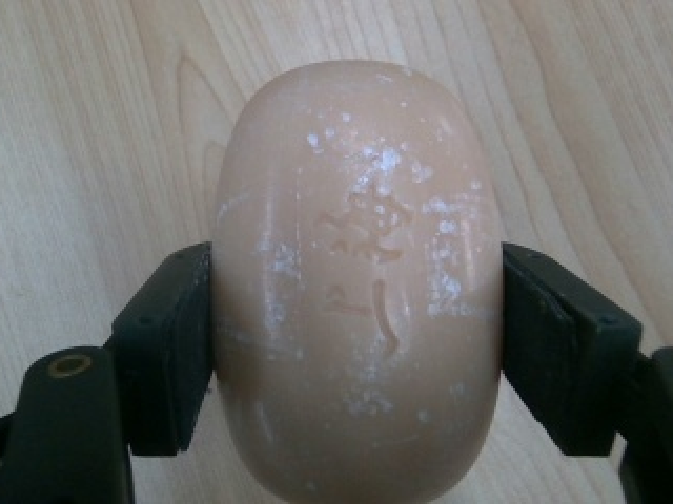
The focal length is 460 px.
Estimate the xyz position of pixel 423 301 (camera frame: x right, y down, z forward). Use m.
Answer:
(0.015, 0.008, 0.078)

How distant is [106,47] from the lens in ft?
0.49

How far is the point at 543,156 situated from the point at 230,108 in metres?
0.10

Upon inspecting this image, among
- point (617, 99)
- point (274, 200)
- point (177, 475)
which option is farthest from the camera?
point (617, 99)

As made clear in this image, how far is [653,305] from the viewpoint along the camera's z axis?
153 mm

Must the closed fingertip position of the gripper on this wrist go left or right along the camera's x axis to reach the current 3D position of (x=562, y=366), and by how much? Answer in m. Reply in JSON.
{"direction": "right", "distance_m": 0.032}

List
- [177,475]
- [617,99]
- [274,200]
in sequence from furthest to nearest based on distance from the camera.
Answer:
[617,99] > [177,475] > [274,200]

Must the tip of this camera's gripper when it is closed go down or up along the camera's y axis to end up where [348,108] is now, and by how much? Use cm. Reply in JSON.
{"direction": "up", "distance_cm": 3.4}

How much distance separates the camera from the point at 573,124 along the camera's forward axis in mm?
156

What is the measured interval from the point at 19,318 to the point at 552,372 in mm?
149

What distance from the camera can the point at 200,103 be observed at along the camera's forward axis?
0.487 feet

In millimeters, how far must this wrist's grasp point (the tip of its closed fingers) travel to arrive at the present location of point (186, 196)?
67

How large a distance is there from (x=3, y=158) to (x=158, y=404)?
4.84 inches

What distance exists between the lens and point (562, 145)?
0.510 feet

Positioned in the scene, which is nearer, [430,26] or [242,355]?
[242,355]

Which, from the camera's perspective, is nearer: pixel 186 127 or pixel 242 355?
pixel 242 355

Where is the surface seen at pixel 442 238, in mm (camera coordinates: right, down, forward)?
(18, -2, 80)

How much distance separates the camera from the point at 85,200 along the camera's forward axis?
0.14m

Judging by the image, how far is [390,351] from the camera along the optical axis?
0.08 metres

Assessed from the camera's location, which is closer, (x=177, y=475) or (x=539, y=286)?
(x=539, y=286)

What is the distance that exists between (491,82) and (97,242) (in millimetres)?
140

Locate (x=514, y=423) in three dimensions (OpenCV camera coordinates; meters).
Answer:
(0.056, 0.054, 0.146)

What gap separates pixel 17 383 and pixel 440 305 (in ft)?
0.44

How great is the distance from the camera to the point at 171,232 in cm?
14.4

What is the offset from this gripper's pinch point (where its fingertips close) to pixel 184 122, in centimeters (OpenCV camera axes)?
(-5.4, -5.1, 3.5)

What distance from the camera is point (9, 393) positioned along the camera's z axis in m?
0.14

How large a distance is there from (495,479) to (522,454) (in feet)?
0.04
